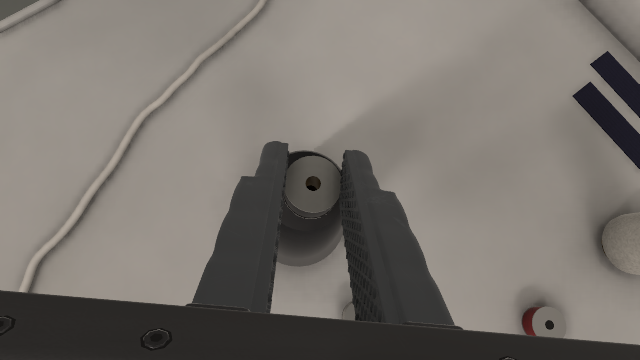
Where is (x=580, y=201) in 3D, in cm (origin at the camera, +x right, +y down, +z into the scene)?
(22.6, 1.9, 38.0)

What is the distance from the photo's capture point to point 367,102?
386 millimetres

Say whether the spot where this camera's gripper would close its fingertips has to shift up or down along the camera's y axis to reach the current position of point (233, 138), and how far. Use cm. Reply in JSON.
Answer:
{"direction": "up", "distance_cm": 3.0}

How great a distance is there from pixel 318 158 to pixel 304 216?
0.096 feet

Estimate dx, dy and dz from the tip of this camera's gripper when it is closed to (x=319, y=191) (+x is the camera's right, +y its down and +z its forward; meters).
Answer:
(0.003, 0.010, -0.008)

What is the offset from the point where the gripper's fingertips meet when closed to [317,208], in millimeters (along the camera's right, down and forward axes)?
(2, 18, -10)

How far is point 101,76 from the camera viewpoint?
0.370m

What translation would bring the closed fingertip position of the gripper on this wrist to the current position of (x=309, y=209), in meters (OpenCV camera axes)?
(-0.002, 0.018, -0.010)

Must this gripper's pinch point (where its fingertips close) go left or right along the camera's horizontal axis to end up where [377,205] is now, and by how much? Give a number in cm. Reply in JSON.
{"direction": "right", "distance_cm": 2.3}

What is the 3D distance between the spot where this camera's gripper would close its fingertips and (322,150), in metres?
0.164

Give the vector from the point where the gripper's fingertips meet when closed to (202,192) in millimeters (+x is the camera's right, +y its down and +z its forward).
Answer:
(-92, 15, 144)

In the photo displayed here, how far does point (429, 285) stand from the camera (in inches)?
4.34

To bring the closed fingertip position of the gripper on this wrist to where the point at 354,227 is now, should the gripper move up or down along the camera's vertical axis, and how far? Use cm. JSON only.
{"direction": "down", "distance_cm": 2.1}

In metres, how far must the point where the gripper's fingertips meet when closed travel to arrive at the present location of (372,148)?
0.175

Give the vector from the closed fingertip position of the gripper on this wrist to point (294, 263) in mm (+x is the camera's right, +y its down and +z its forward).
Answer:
(-16, 66, 112)

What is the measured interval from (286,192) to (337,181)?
0.95 inches

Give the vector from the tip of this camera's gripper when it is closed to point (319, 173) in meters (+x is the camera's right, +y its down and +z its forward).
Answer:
(0.003, 0.002, -0.005)

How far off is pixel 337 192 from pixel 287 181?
0.024 metres

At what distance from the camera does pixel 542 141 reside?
391mm

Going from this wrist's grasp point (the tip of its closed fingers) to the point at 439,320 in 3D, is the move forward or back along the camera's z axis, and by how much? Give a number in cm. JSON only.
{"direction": "back", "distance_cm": 11.0}
